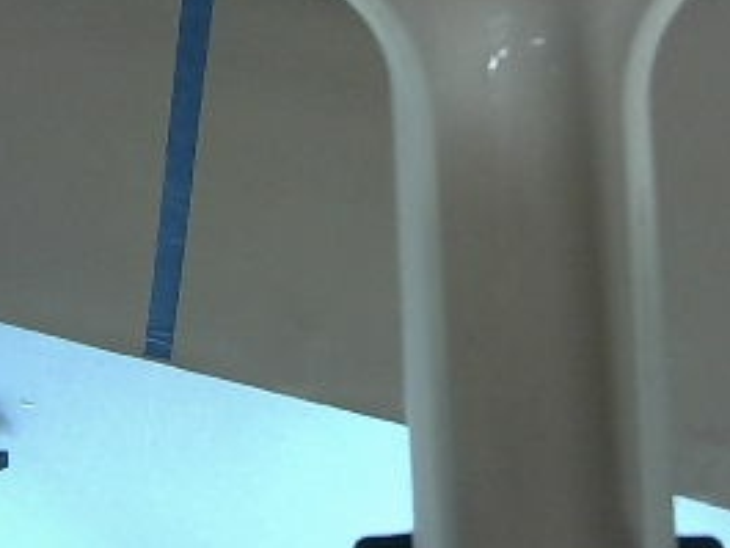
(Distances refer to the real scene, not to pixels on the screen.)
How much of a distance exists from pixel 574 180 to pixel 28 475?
150.5 cm

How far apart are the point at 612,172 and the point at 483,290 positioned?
20 millimetres

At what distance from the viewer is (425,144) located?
14.5cm

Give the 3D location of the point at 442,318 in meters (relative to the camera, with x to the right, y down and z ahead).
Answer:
(0.009, 0.005, 0.144)

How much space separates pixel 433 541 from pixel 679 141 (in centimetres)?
27.6

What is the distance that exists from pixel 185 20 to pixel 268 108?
0.038m

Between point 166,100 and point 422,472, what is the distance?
29.3cm

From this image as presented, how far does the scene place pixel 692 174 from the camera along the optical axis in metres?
0.397

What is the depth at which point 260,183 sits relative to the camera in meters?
0.427

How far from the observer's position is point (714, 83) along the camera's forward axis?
0.379m

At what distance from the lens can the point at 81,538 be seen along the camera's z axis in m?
1.614

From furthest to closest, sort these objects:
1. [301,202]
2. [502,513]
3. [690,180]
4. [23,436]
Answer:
[23,436], [301,202], [690,180], [502,513]

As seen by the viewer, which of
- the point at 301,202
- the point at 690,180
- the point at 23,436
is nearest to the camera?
the point at 690,180

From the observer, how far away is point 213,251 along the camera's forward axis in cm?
44.6

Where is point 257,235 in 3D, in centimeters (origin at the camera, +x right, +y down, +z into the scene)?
(-3.6, -1.3, 43.9)

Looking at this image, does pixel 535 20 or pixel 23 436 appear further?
pixel 23 436

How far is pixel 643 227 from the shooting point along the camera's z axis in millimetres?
146

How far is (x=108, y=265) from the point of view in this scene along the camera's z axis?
1.497ft

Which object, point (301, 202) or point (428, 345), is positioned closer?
point (428, 345)

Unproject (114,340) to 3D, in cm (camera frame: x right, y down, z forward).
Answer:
(-9.1, 2.3, 47.4)

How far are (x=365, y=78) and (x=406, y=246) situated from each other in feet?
0.848

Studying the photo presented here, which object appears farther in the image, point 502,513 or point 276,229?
point 276,229

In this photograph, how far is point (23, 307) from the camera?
1.551 ft
